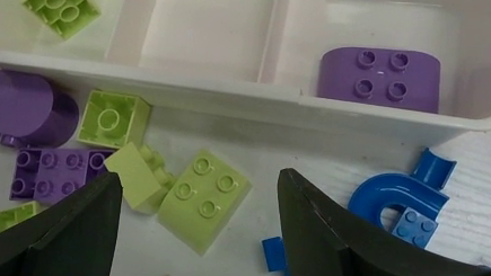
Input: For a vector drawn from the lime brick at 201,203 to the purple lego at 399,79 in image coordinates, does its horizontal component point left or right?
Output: Right
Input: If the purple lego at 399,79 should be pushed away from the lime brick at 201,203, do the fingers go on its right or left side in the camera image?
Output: Left
